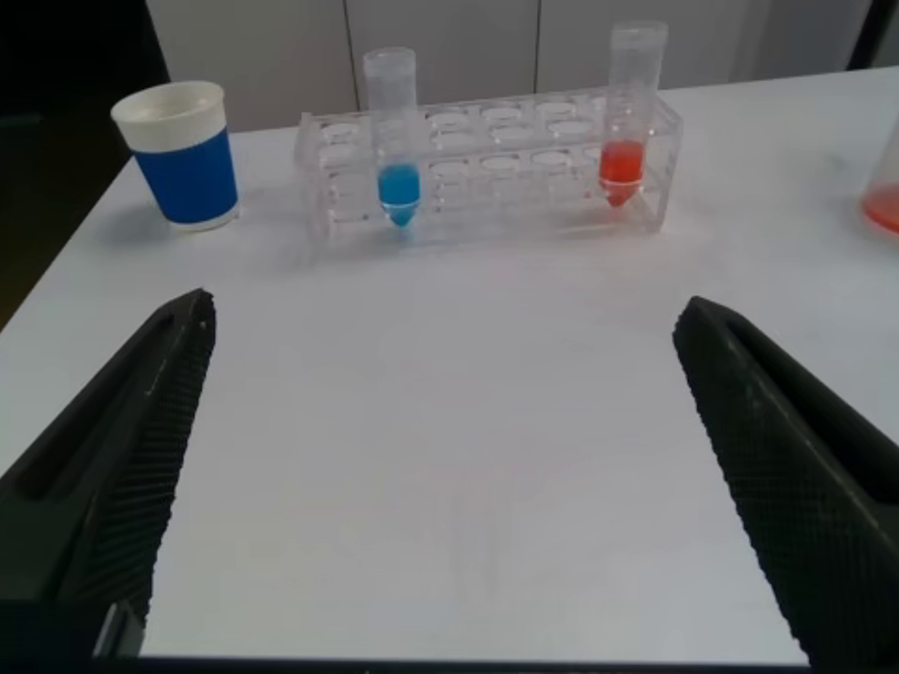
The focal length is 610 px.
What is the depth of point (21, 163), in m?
2.587
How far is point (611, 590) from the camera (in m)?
0.226
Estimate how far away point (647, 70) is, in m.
0.353
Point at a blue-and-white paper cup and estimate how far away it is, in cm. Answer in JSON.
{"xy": [171, 122], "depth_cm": 40.0}
